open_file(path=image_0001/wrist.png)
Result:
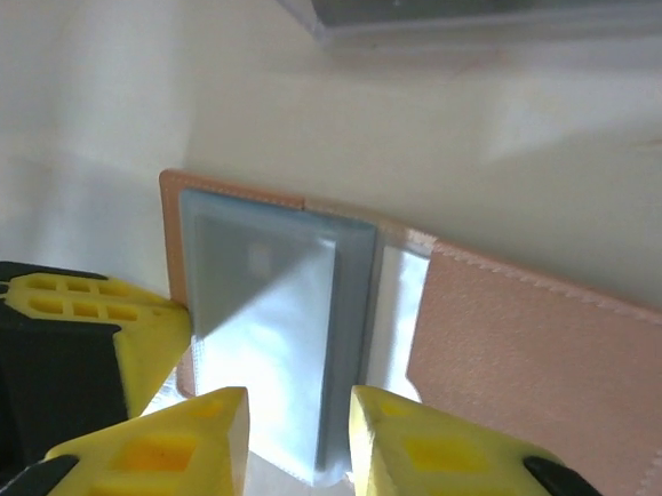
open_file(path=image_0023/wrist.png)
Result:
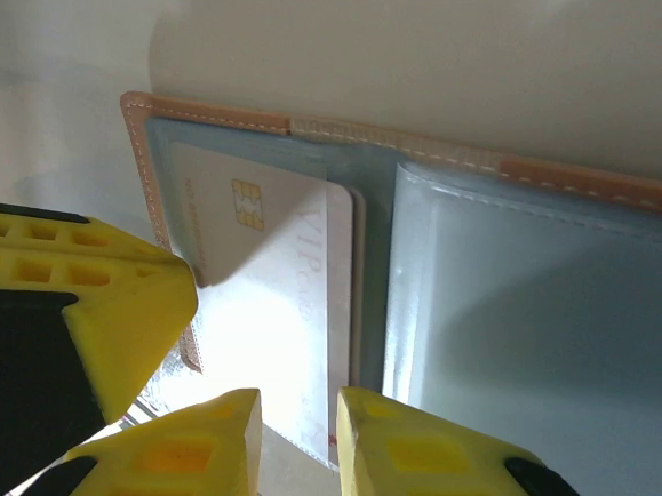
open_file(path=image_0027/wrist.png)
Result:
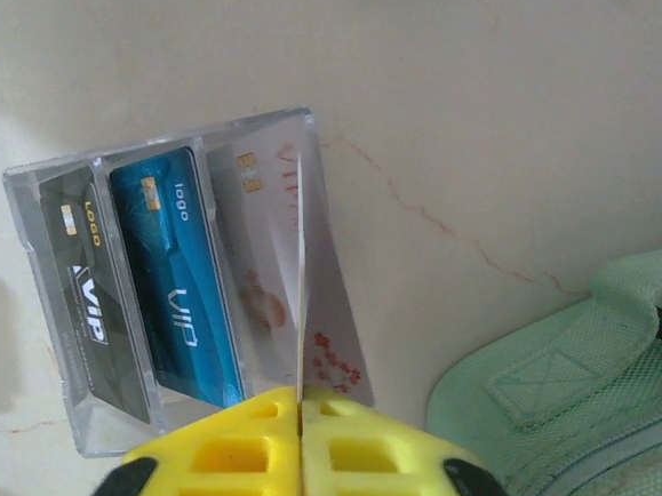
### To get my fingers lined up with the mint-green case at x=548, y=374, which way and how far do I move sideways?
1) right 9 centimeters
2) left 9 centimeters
1

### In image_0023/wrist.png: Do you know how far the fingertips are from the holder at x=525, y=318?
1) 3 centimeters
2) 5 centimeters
2

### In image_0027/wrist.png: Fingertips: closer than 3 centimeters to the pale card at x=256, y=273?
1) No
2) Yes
1

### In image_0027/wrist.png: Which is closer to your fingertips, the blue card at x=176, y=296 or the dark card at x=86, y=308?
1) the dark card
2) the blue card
2

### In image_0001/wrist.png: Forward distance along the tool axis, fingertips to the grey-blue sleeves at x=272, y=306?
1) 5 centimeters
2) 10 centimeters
1

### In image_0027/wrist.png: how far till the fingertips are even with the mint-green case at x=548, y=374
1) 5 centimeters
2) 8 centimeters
1

